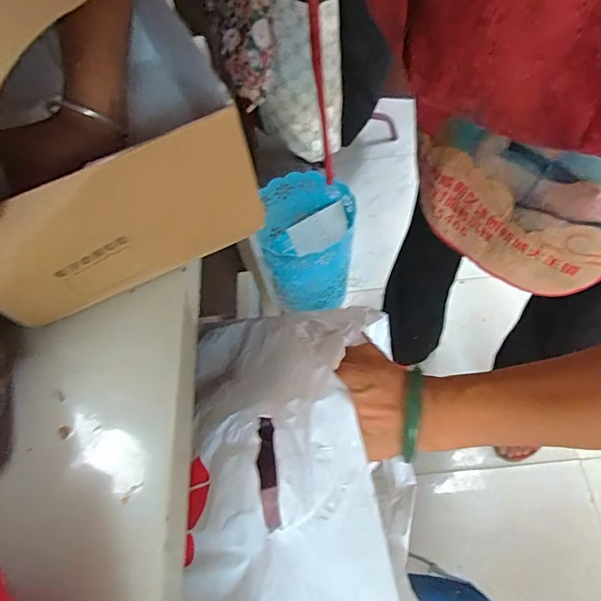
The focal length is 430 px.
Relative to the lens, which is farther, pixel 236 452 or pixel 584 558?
pixel 584 558

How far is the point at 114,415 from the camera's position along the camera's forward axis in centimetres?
27.9

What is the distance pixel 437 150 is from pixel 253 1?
22.31 inches

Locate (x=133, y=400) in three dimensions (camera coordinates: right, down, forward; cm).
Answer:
(-10.9, 6.8, 28.4)

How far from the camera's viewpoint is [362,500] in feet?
0.787

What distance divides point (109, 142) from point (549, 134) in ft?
1.098

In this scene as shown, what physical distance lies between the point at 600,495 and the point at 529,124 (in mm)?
1001

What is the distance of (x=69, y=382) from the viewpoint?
0.294m

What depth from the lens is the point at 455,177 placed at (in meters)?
0.600

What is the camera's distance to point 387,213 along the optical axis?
1.396 metres

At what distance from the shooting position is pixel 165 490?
245mm

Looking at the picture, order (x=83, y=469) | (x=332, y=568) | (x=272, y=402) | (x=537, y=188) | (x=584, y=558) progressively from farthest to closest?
(x=584, y=558)
(x=537, y=188)
(x=272, y=402)
(x=83, y=469)
(x=332, y=568)

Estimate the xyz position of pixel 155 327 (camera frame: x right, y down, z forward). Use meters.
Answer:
(-0.102, 0.022, 0.311)

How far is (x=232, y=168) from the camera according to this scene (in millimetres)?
286

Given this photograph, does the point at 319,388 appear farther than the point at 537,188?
No

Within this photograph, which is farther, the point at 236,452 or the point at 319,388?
the point at 236,452

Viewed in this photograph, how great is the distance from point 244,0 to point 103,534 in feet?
3.235

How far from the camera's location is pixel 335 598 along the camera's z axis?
22.0 cm

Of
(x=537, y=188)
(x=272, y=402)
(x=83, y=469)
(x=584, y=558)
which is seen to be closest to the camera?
(x=83, y=469)

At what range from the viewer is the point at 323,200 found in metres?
1.065

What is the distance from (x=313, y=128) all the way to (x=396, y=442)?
3.011ft

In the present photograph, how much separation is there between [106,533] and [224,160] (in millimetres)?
231

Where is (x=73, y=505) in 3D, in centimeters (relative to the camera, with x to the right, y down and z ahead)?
(-13.5, 12.3, 25.1)
